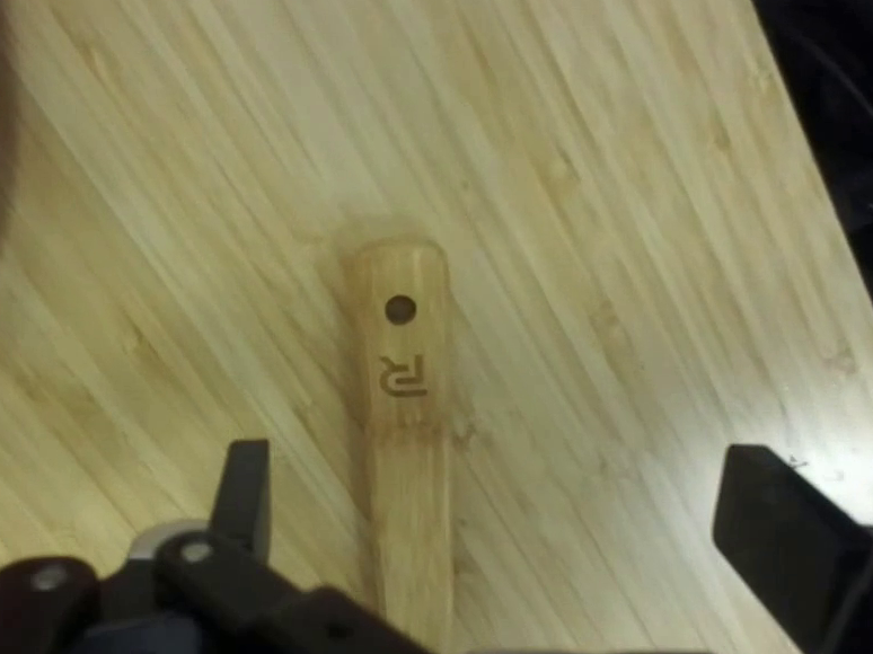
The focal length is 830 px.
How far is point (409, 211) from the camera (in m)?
0.21
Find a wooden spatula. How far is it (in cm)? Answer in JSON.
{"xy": [398, 266], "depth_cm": 20.8}
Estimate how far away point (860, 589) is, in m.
0.10
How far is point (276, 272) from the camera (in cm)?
22.0
